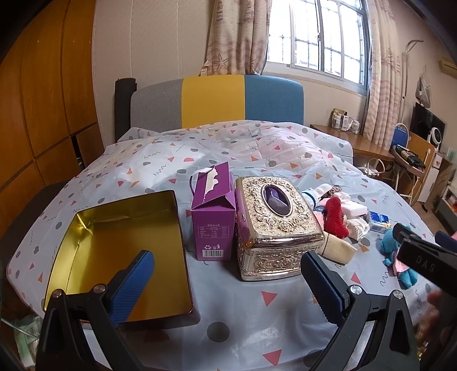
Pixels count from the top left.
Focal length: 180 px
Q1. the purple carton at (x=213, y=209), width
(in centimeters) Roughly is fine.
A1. roughly 6 centimeters

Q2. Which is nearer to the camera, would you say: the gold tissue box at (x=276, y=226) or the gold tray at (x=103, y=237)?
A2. the gold tissue box

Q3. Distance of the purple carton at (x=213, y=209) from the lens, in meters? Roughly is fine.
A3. roughly 0.23 meters

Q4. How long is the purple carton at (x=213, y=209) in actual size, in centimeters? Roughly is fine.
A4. roughly 15 centimeters

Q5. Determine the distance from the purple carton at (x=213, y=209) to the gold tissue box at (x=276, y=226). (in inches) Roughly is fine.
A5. roughly 3 inches

